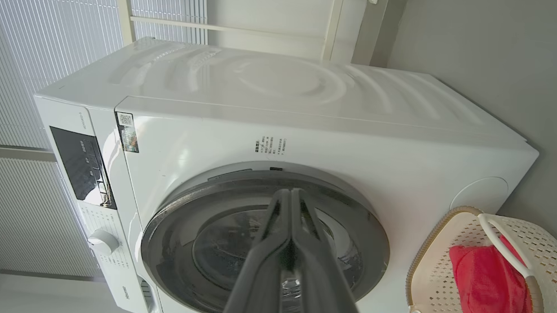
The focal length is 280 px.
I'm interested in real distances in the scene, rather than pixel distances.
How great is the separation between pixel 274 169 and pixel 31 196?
172.2cm

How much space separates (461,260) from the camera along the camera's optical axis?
515mm

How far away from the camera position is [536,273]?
351mm

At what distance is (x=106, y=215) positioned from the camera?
1.787ft

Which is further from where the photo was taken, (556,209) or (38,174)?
(38,174)

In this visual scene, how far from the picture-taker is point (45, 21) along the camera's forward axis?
3.568ft

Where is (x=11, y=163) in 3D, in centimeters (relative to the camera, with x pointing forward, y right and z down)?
(139.1, -138.2, 3.5)

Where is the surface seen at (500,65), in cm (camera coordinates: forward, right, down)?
(65.0, 52.8, -21.8)

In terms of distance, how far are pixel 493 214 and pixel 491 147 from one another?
0.134 m

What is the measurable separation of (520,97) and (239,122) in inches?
23.63

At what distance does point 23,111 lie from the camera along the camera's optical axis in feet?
4.175

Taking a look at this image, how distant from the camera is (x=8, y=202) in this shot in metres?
1.501

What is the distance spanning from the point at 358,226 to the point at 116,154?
423 mm

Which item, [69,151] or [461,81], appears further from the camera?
[461,81]

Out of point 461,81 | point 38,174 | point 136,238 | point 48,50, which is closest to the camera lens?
point 136,238

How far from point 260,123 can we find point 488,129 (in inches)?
17.74

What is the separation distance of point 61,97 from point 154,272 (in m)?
0.351

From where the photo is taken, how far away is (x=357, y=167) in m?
0.460

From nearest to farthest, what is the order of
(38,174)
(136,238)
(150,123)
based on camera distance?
(150,123)
(136,238)
(38,174)

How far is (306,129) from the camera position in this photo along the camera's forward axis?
444 mm

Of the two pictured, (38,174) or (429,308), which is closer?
(429,308)

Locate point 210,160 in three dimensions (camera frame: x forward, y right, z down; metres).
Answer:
(0.464, -0.116, 0.008)

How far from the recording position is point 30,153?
1.363m
